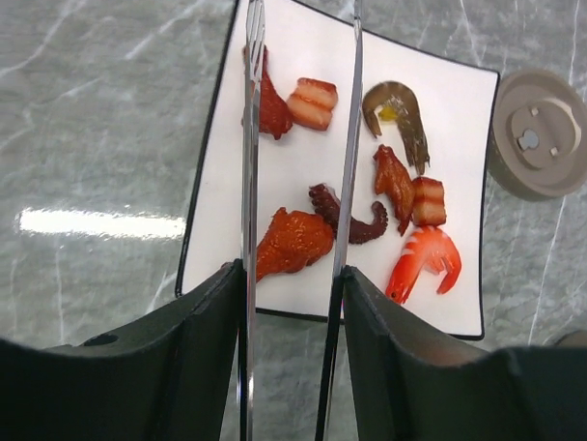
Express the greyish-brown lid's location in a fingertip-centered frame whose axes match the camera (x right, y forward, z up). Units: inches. 8.2, 6.8, 3.5
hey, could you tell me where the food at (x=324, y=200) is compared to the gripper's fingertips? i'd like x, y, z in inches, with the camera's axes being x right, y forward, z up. 0.7, 3.8, 1.4
